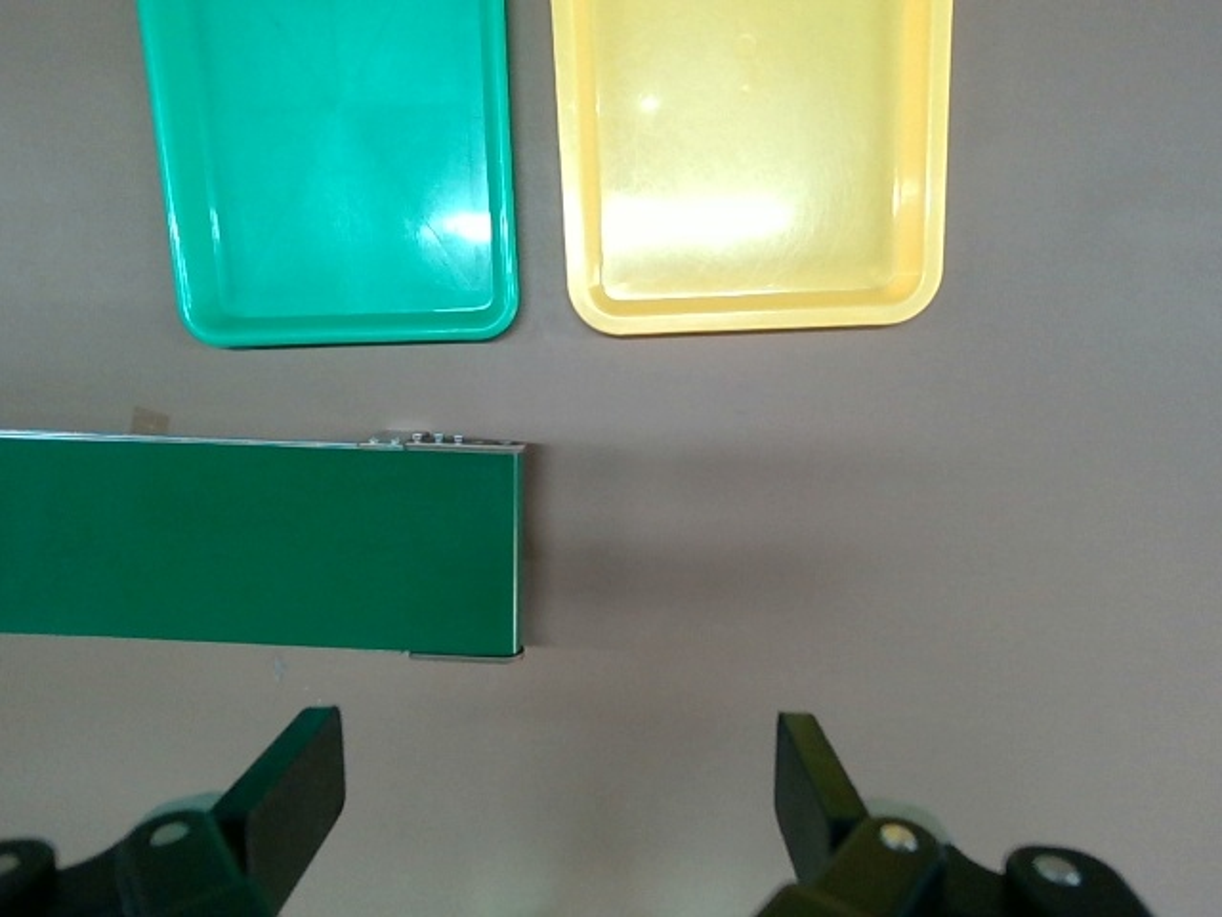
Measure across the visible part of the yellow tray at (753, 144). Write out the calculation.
Physical size ≈ 26.5 cm
Edge pixels: (562, 167), (944, 167)
Size in the image = 944 − 562 = 382 px
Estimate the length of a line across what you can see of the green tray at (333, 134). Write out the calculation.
Physical size ≈ 25.2 cm
Edge pixels: (162, 174), (510, 163)
Size in the image = √((510 − 162)² + (174 − 163)²) = 348 px
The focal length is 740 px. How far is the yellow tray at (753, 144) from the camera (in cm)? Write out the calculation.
Distance = focal length × physical size / size in the image = 740 × 26.5 / 382 = 51.3 cm
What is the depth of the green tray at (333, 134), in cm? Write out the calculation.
Distance = focal length × physical size / size in the image = 740 × 25.2 / 348 = 53.6 cm
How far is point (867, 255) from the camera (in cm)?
54.3
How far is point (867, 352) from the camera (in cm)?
55.3
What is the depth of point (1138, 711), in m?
0.60
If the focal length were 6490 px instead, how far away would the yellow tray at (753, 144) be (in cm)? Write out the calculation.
Distance = focal length × physical size / size in the image = 6490 × 26.5 / 382 = 450.2 cm
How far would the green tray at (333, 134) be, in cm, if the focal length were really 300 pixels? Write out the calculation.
Distance = focal length × physical size / size in the image = 300 × 25.2 / 348 = 21.7 cm
